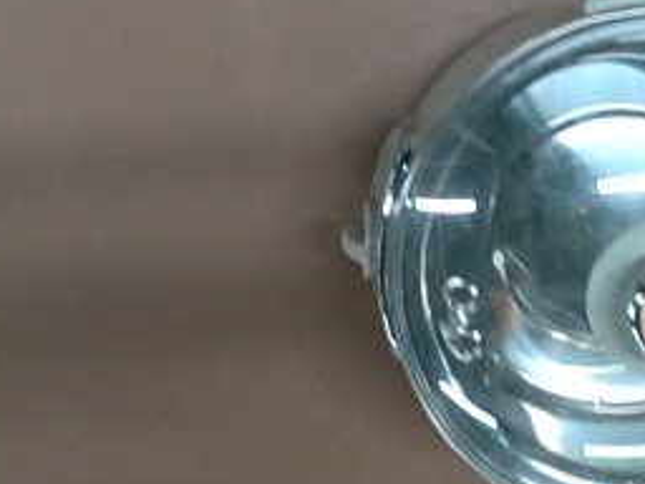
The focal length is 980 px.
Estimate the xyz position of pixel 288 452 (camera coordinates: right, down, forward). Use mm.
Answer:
(-20, 126, 606)

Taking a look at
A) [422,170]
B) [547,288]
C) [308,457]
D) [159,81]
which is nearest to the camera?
[422,170]

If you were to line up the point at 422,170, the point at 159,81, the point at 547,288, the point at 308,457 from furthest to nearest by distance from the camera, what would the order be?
the point at 308,457 → the point at 159,81 → the point at 547,288 → the point at 422,170

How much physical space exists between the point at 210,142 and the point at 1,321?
170mm

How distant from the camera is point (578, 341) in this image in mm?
526

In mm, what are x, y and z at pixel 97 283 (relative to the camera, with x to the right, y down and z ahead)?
(-134, 23, 594)

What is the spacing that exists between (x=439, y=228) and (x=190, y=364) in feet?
0.700

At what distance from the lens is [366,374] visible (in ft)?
1.937

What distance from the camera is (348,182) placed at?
1.856ft

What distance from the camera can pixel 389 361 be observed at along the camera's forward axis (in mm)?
588

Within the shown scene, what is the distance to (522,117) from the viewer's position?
0.484 m

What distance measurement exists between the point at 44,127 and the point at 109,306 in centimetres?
11.3

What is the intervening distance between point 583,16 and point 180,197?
10.44 inches

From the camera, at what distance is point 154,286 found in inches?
23.27

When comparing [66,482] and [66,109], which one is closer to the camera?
[66,109]

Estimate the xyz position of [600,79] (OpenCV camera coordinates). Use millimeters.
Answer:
(144, -84, 492)

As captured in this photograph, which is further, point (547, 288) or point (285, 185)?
point (285, 185)

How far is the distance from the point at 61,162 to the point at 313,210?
15.1 centimetres

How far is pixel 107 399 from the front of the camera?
2.002 ft

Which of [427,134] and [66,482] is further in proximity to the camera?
[66,482]

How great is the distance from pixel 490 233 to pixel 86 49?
25.4 centimetres

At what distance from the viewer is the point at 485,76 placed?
0.426 metres

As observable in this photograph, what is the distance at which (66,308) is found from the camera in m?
0.600
